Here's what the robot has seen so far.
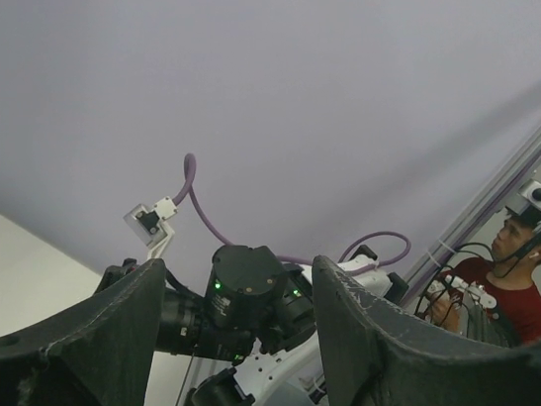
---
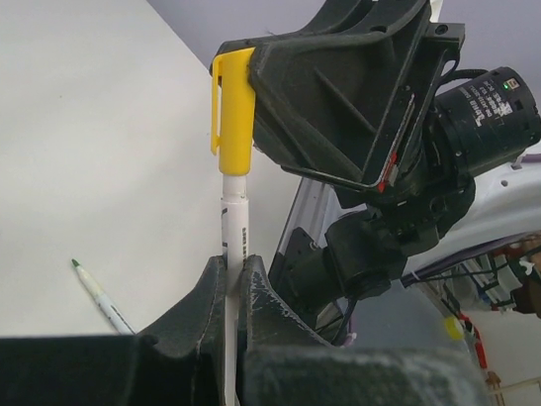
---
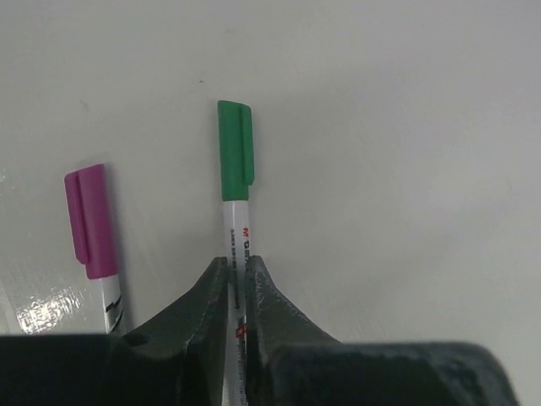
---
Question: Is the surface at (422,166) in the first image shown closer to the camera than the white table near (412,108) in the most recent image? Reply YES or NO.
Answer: NO

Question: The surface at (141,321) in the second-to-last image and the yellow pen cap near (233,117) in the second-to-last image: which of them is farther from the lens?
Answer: surface at (141,321) in the second-to-last image

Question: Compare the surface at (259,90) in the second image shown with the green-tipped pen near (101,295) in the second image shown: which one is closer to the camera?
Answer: surface at (259,90) in the second image shown

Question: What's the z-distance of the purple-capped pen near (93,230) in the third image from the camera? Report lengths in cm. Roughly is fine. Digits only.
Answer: 13

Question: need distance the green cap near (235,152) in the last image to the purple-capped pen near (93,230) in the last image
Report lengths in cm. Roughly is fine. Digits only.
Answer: 6

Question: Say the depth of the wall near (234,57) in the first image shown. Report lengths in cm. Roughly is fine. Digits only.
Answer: 69

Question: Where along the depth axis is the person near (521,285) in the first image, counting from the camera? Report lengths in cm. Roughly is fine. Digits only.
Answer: 125

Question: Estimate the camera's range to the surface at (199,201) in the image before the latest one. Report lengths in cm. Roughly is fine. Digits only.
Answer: 45

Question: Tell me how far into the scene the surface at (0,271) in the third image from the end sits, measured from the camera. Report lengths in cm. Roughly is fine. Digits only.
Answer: 65

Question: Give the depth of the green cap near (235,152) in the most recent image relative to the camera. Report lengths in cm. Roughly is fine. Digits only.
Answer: 15

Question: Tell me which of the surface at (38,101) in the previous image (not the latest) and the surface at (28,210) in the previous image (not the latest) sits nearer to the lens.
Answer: surface at (28,210) in the previous image (not the latest)

